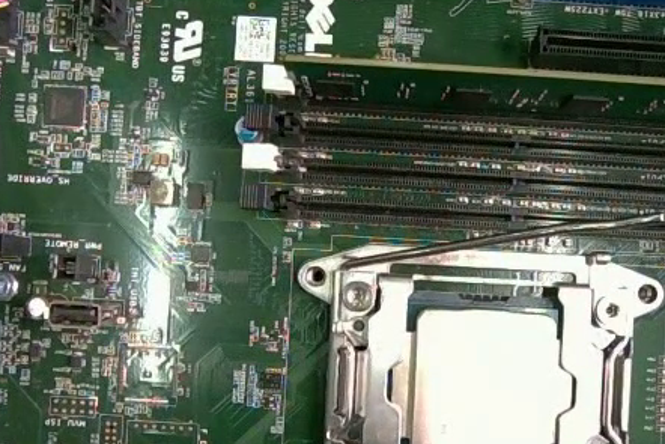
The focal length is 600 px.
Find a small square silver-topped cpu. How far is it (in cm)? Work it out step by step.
Pixel: (491, 383)
Endpoints: (413, 386), (571, 393)
Span in pixels = sqrt((571 - 413)^2 + (393 - 386)^2) = 158 px
Actual span ≈ 4.3 cm
Distance = focal length * actual span / span in pixels = 600 * 4.3 / 158 = 16.3 cm
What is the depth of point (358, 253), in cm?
16.8
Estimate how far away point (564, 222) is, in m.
0.168
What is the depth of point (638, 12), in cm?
17.2
